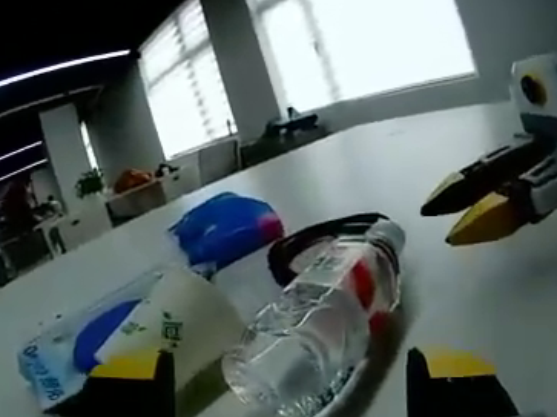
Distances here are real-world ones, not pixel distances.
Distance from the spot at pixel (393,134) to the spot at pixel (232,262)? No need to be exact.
Estimated: 35 inches.
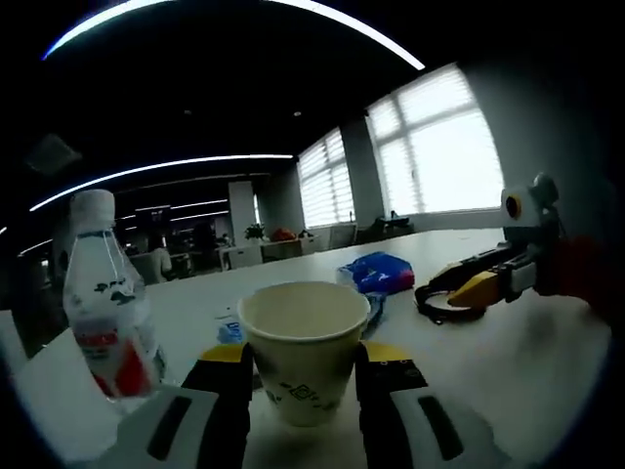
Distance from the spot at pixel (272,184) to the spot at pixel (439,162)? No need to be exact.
Estimated: 178 inches.
